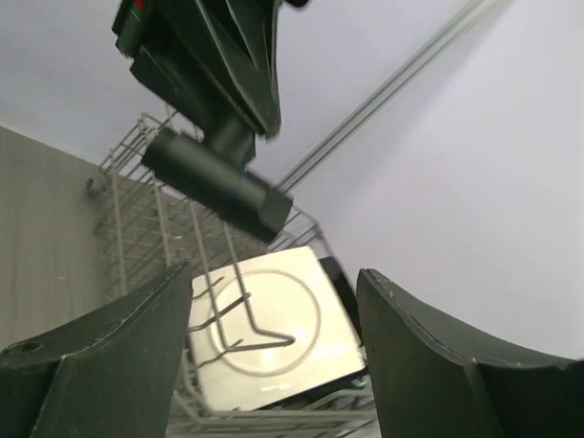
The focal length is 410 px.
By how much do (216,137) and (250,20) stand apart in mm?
66

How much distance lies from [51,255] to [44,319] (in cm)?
9.9

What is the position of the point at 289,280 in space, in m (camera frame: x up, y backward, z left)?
(-0.091, -0.602, 0.004)

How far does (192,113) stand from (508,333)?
2.047 feet

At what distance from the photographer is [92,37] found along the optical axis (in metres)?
0.63

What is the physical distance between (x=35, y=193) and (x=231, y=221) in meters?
0.53

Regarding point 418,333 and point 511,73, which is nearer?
point 418,333

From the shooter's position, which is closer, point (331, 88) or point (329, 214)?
point (331, 88)

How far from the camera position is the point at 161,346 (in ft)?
0.37

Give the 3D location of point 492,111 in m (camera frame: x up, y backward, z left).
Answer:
(0.202, -0.778, -0.375)

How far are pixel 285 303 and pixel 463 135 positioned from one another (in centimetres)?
49.3

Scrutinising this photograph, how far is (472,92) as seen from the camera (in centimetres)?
81.4

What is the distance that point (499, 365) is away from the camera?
5.8cm

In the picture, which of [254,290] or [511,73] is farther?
[511,73]

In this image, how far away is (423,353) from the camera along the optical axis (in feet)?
0.27

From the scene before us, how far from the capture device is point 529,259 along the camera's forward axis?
0.67m

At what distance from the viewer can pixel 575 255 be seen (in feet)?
2.07

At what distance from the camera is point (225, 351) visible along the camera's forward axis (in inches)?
20.77

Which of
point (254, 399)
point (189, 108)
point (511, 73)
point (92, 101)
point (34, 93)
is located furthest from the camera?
point (511, 73)

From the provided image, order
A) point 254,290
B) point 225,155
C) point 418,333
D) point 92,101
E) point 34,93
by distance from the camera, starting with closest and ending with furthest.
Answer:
point 418,333, point 225,155, point 254,290, point 34,93, point 92,101

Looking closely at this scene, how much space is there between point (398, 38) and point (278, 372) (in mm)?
690

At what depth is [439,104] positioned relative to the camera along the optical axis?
85.0 centimetres

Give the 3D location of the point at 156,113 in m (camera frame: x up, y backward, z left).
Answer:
(0.197, -0.762, 0.254)
